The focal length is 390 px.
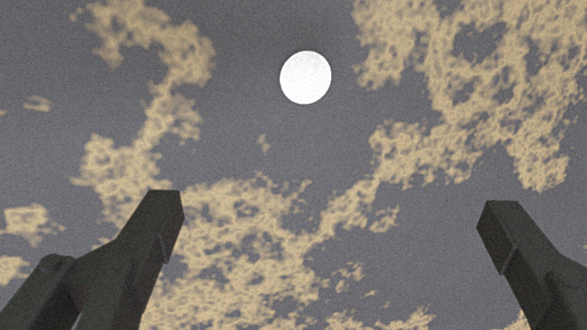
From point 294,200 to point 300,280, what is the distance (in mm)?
56

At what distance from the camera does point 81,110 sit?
16.7cm

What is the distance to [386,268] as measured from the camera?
0.250m

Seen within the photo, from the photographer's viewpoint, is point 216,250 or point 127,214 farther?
point 216,250

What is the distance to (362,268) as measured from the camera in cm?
24.5

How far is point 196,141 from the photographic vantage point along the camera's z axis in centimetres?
18.5

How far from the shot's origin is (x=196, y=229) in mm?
204

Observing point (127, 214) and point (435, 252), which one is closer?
point (127, 214)

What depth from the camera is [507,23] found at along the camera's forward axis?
0.201 meters

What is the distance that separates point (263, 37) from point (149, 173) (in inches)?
3.27

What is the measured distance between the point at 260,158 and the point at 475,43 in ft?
0.410

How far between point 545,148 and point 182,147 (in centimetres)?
21.7

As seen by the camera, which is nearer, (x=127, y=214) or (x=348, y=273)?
(x=127, y=214)

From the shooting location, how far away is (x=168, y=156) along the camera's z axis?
184 mm

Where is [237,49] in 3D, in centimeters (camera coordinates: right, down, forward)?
(-2.5, -5.1, 17.2)

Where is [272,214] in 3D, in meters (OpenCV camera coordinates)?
(-0.011, 0.027, 0.212)

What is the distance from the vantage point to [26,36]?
151mm

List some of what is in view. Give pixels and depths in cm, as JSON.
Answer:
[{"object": "coin", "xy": [304, 77], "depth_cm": 18.3}]
